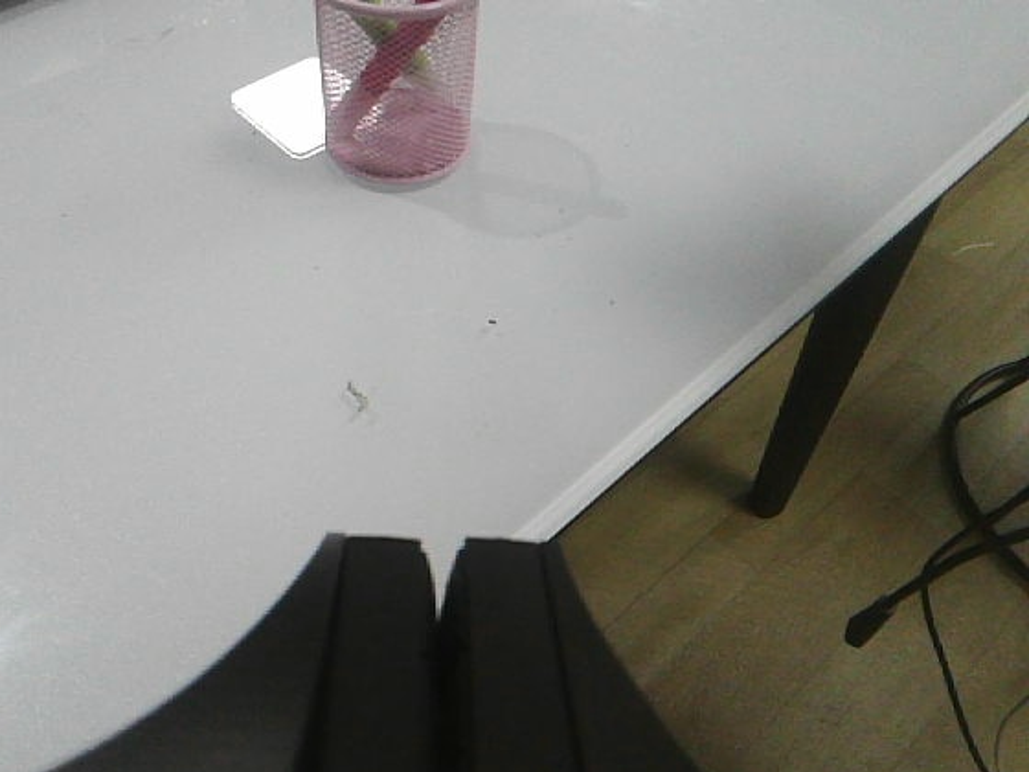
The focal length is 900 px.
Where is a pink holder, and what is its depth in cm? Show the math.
Pixel: (394, 56)
Opposite edges: (324, 90), (471, 90)
Apparent size = 471 - 324 = 147 px
Actual size ≈ 7.4 cm
Depth = focal length * actual size / apparent size = 900 * 7.4 / 147 = 45.3 cm
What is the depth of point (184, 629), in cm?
32.2
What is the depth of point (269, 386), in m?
0.391
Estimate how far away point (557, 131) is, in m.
0.508
